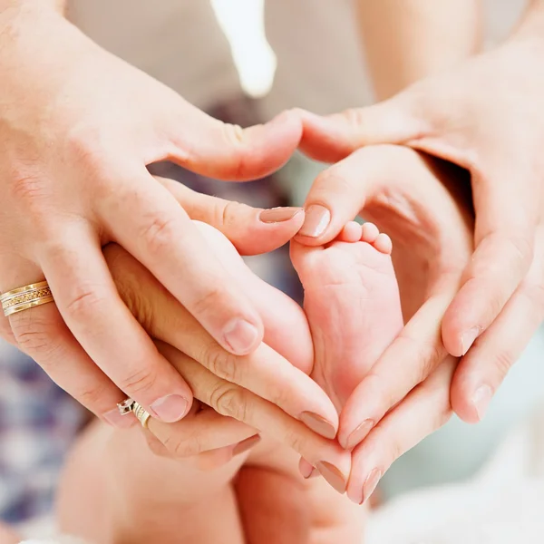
From where the camera is, is the gold band ring seen at (135,411) the more distant one compared to the point at (438,57)?
A. No
B. Yes

A.

Distance between the point at (296,246) and the gold band ring seen at (135,411) please
A. 8.4 centimeters
B. 13.7 centimeters
C. 5.2 centimeters

A.

dist the point at (401,443) to the point at (72,231)?
A. 4.4 centimeters
B. 12.9 centimeters
C. 2.6 centimeters
D. 7.6 centimeters

B.

Depth estimate for the point at (401,443), please.
A. 16.3 centimeters
B. 34.2 centimeters

B.

the depth at the point at (296,246)?
A. 34.7 centimeters
B. 5.3 centimeters
C. 10.0 centimeters
D. 18.6 centimeters

A.

Camera-to-point at (72,231) range?
A. 23.4 centimeters
B. 33.5 centimeters

B.

